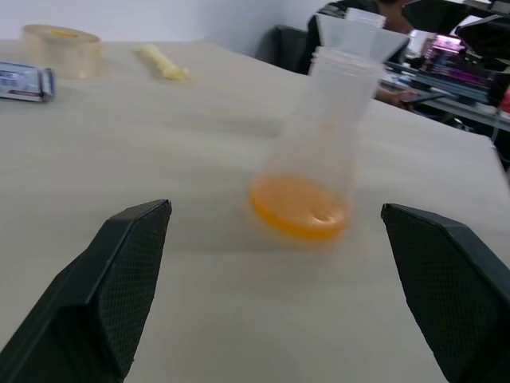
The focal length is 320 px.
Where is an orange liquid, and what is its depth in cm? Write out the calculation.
Location: (301, 207)
Endpoints: (250, 190), (346, 222)
Apparent span = √((346 − 250)² + (222 − 190)²) = 101 px
Actual span ≈ 8.2 cm
Depth = focal length × actual span / apparent span = 320 × 8.2 / 101 = 26.0 cm
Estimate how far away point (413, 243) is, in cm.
8.3
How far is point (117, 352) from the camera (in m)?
0.064
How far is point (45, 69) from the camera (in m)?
0.333
